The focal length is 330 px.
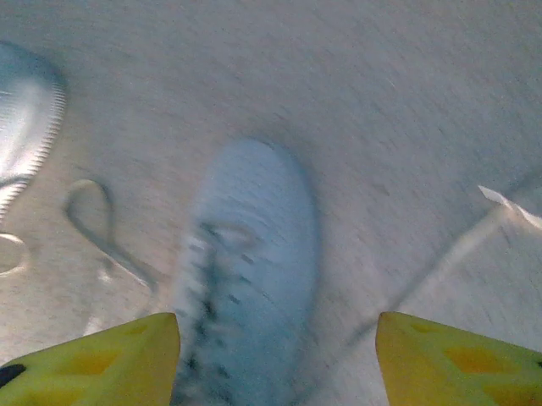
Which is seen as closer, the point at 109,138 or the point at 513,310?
the point at 513,310

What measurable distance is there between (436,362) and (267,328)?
0.127 meters

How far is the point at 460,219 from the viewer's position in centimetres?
26.0

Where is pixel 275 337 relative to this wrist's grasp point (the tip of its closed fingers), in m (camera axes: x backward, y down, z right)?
(-0.088, 0.037, 0.000)

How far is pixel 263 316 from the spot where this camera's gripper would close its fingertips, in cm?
9.2

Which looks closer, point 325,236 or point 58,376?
point 58,376

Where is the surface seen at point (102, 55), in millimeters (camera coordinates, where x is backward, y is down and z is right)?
(-333, -153, -172)

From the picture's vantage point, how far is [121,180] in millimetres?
299

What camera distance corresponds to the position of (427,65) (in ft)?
0.957

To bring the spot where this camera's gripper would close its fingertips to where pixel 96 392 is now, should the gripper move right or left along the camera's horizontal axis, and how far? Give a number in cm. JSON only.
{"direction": "left", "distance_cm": 3.1}

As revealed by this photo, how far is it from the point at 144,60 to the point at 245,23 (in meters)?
0.106

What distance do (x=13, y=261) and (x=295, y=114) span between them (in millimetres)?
283

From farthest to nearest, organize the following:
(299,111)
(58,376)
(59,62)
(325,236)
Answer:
(59,62)
(299,111)
(325,236)
(58,376)

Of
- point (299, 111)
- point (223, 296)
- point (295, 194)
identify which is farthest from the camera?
point (299, 111)

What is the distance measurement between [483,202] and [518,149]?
55 mm

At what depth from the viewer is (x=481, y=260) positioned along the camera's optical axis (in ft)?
0.824

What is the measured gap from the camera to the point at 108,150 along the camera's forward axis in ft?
1.008

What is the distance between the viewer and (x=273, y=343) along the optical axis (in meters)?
0.179

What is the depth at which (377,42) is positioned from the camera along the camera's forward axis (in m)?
0.302

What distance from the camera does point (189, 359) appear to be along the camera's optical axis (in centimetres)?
16.2

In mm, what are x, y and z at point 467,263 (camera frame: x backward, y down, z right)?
(-252, 44, 149)

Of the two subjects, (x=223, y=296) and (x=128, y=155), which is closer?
(x=223, y=296)

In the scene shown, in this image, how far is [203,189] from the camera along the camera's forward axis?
0.227 metres

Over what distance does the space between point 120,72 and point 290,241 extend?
0.251m

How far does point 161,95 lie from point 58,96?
0.099 metres

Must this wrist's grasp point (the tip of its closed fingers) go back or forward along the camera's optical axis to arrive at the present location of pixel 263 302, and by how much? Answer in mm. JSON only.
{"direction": "forward", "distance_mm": 93}

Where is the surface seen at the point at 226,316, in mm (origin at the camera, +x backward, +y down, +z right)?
(-180, 60, -25)
